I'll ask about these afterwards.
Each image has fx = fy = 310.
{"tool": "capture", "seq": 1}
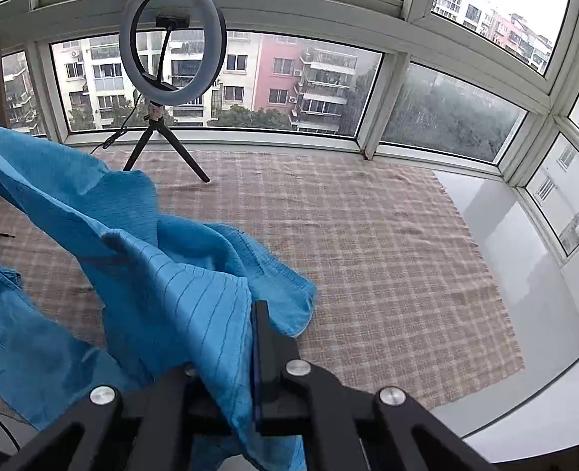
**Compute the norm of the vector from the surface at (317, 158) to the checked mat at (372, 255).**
32.8 centimetres

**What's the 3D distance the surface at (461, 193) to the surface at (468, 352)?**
55.3 centimetres

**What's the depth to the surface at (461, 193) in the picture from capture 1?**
89.8 centimetres

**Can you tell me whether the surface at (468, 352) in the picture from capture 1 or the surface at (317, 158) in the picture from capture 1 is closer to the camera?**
the surface at (468, 352) in the picture from capture 1

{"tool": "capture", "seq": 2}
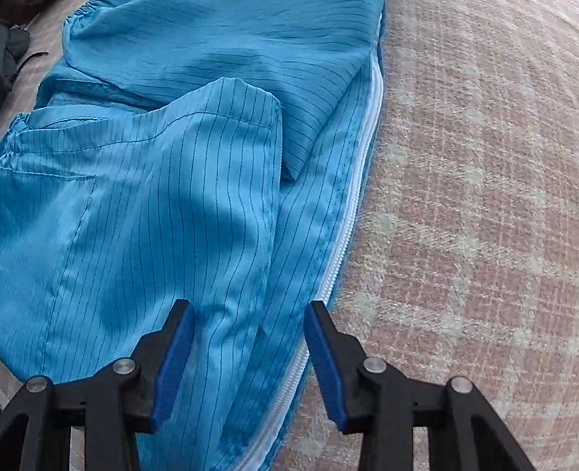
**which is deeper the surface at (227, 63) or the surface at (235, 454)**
the surface at (227, 63)

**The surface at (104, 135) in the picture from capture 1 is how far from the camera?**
73.4 centimetres

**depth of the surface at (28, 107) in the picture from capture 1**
60.5 centimetres

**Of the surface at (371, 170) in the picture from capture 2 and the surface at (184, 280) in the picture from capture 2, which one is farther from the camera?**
the surface at (371, 170) in the picture from capture 2

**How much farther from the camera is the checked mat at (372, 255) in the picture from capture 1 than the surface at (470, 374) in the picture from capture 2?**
52.7 centimetres

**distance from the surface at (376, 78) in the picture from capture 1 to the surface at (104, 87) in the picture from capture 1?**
74.6 centimetres

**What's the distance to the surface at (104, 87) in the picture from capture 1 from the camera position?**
65.4 centimetres

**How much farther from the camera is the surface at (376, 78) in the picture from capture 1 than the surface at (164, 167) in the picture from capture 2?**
61.9 centimetres

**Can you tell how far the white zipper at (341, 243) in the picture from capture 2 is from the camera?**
13.1 centimetres

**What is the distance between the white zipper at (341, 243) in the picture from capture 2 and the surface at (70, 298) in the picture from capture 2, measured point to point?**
14.2 centimetres

